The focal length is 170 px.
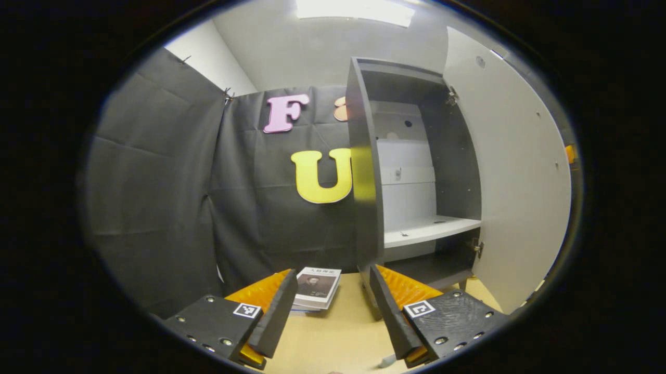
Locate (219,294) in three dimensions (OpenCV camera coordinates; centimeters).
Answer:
(-61.9, 66.1, 57.2)

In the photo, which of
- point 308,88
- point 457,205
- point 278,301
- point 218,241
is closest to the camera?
point 278,301

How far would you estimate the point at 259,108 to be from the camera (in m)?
0.905

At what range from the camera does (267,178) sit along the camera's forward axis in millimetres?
839

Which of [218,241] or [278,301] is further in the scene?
[218,241]

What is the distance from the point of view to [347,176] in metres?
0.836

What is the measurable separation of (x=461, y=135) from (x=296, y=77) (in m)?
2.397

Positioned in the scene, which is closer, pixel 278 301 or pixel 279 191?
pixel 278 301

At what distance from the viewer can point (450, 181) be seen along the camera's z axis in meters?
0.563

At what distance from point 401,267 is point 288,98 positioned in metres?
1.251

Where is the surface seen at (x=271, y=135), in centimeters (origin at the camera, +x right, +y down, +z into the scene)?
(-35.7, -36.0, 89.2)

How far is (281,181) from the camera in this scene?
0.840m

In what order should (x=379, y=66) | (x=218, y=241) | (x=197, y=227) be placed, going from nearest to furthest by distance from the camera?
1. (x=379, y=66)
2. (x=197, y=227)
3. (x=218, y=241)

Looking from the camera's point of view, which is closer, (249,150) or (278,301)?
(278,301)

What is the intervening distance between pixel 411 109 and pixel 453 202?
1.852 feet

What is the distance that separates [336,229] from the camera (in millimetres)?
813

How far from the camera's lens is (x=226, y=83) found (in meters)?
1.202

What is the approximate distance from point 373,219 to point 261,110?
1.020 metres

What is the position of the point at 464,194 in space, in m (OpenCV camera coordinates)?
(0.495, 0.020, 0.476)

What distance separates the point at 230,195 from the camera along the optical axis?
0.781 m

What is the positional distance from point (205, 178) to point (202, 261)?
1.663 feet

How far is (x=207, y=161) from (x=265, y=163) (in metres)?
0.361

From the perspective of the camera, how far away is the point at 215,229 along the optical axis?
2.410ft
